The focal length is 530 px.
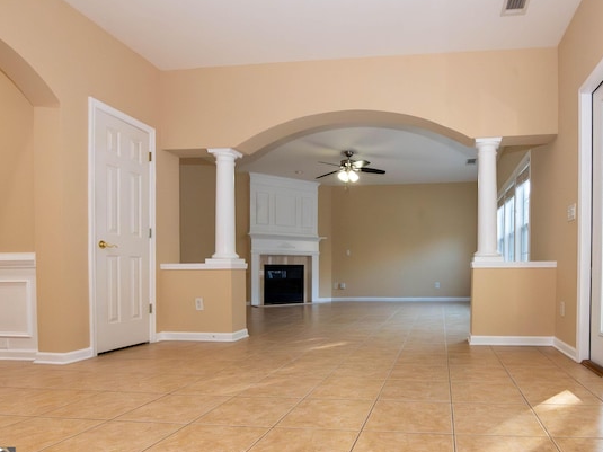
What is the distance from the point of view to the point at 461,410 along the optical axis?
2640mm

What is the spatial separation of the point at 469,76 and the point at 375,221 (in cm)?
723

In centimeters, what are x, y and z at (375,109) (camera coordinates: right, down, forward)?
(73, -113, 513)

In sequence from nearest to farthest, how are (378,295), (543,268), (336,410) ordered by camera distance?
1. (336,410)
2. (543,268)
3. (378,295)

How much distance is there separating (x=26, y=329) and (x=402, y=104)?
387cm

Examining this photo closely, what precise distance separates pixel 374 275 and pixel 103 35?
865 cm

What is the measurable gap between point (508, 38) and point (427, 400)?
11.3ft

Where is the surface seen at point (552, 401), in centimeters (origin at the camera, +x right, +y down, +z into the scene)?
(135, 94, 280)

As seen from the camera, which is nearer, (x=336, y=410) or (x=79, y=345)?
(x=336, y=410)

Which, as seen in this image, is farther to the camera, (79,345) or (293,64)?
(293,64)

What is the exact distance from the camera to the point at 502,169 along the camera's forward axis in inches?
347

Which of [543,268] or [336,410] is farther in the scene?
[543,268]

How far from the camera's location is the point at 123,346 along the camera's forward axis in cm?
476

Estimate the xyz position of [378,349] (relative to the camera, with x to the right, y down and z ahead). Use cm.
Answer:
(68, 111, 468)

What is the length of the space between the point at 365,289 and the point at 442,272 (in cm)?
176

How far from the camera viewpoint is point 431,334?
5.81 metres

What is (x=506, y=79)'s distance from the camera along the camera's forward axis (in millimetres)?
4951

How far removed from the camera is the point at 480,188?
5138mm

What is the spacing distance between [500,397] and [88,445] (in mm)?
2126

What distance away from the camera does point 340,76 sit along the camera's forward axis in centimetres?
524

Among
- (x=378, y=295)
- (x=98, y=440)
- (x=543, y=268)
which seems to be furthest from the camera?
(x=378, y=295)

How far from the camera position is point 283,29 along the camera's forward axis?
15.0ft

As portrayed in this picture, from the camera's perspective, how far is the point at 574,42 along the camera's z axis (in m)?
4.24
